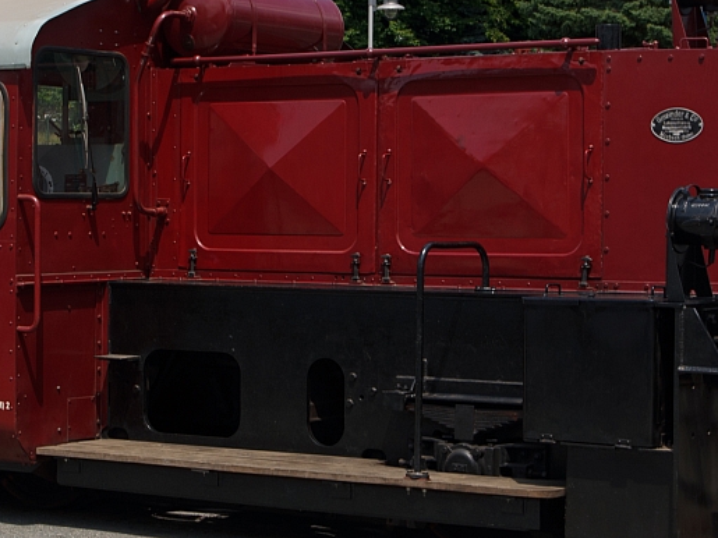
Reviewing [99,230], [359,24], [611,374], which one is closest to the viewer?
[611,374]

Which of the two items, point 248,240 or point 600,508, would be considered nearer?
point 600,508

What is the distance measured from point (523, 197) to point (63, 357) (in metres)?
2.62

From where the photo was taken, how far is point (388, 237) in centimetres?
774

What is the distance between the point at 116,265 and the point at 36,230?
2.29 ft

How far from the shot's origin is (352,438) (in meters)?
7.48

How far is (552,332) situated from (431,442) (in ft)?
3.17

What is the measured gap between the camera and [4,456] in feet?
25.7

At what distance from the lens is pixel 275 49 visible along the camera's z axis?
336 inches

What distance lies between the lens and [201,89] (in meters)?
8.30

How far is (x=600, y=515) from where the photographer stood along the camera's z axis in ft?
21.5

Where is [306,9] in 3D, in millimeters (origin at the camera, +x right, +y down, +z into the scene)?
(-319, -1567, 8785)

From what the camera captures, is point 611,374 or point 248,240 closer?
point 611,374

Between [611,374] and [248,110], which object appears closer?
[611,374]

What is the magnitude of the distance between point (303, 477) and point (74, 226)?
76.6 inches

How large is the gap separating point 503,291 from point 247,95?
202 cm

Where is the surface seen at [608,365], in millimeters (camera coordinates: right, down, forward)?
(1108, 429, 6502)

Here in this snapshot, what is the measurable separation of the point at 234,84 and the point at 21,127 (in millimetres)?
1243

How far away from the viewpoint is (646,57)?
23.0 feet

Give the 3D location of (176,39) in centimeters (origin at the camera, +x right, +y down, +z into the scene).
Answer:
(-104, -130, 829)

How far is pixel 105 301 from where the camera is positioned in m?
8.12

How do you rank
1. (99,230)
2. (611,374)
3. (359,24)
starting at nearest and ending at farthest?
1. (611,374)
2. (99,230)
3. (359,24)

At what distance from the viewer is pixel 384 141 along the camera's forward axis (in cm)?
773
